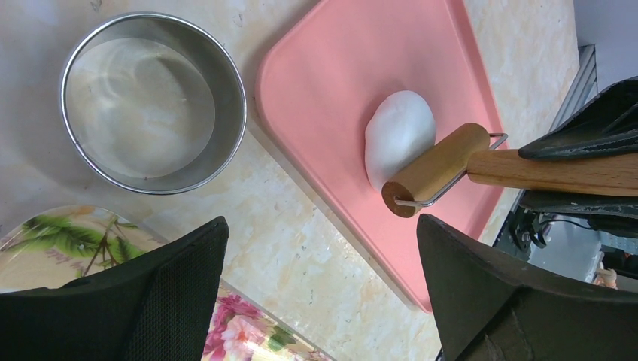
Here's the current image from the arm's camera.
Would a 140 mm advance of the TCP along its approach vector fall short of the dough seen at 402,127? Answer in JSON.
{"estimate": false}
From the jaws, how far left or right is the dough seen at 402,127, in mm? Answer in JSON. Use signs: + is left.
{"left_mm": -54}
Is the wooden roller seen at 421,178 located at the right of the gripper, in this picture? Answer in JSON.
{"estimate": true}
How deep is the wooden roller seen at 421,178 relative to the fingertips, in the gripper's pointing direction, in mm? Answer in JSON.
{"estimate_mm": 60}
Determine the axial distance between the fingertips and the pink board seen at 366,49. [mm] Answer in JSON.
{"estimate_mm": 145}
